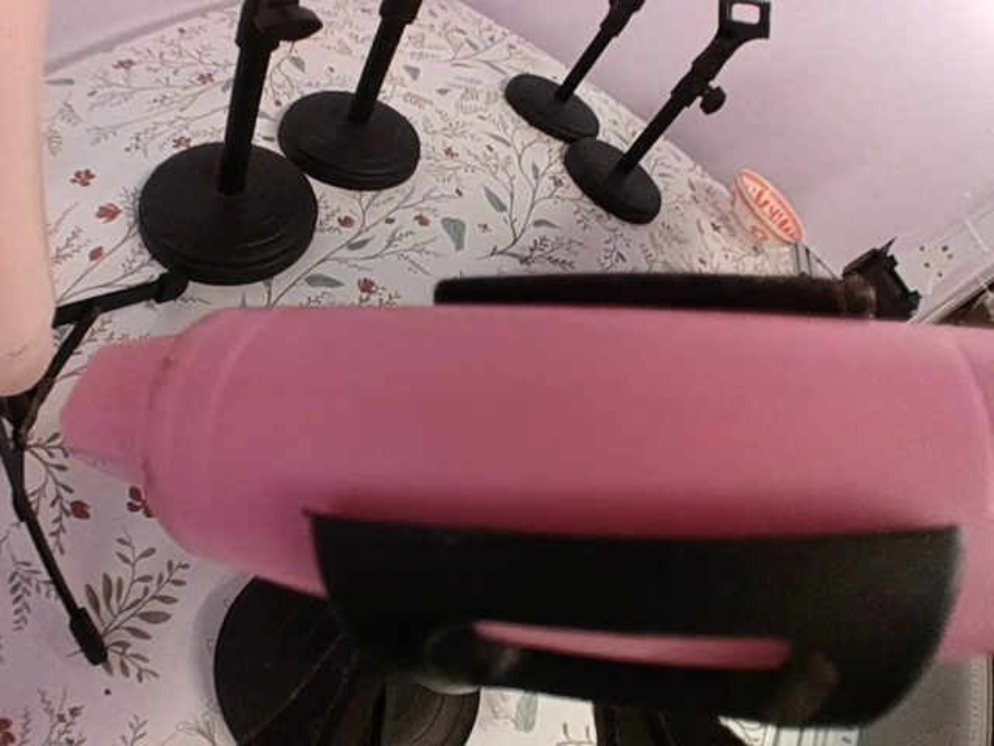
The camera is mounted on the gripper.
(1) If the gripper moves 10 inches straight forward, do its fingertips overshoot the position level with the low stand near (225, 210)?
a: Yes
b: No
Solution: a: Yes
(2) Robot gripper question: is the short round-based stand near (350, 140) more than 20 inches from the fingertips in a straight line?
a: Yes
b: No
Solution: b: No
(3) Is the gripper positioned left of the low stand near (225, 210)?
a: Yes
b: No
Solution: b: No
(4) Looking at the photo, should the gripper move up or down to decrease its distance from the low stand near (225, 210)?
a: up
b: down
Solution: a: up
